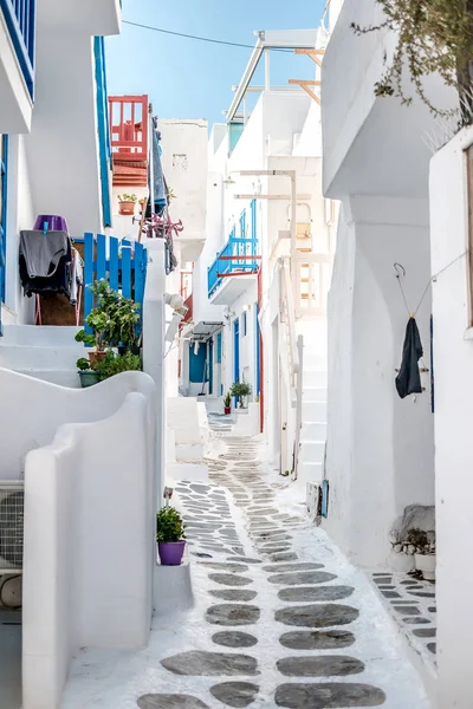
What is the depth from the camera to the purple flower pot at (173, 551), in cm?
611.7
